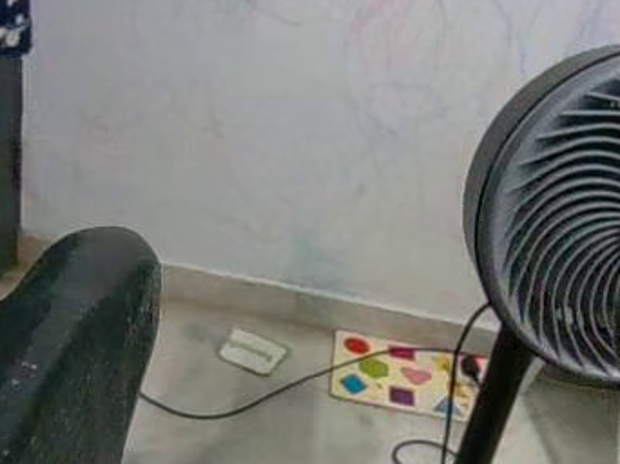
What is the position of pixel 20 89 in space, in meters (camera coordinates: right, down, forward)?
(-0.479, -0.237, 1.243)

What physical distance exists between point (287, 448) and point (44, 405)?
3.566 feet

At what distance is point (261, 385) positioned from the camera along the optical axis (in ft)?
3.998

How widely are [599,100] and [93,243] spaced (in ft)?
1.520

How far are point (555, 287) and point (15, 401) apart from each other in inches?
20.13

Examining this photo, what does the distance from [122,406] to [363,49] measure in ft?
3.761

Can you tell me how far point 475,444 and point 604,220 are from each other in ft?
1.046

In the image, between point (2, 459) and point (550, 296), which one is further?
point (550, 296)

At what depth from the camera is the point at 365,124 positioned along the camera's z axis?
123.5 centimetres

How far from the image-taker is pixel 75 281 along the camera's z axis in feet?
0.261

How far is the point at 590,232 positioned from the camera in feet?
1.692

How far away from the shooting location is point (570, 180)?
1.648 feet

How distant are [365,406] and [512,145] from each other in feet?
2.626

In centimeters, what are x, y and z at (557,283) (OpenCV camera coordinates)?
(18.1, 3.8, 53.0)

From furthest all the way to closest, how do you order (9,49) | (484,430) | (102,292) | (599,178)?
(9,49), (484,430), (599,178), (102,292)

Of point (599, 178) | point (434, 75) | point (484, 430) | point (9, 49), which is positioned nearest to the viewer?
point (599, 178)

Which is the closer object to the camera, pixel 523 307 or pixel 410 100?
pixel 523 307

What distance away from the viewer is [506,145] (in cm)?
50.2

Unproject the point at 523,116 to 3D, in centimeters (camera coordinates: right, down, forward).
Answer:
(14.7, -7.9, 50.0)

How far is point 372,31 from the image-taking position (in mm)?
1171

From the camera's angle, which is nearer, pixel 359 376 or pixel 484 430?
pixel 484 430

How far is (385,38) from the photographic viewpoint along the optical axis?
117.5cm

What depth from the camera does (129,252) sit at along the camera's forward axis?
91 mm
